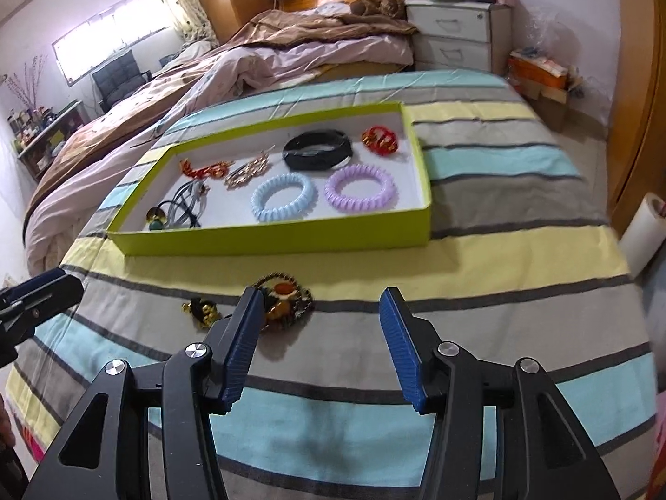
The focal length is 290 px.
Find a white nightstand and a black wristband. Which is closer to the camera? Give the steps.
White nightstand: pixel (459, 35), depth: about 88.8 cm
Black wristband: pixel (299, 155), depth: about 24.7 cm
Depths: 24.7 < 88.8
Closer to the camera: black wristband
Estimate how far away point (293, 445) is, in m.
0.107
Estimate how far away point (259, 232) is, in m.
0.179
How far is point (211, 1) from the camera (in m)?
1.917
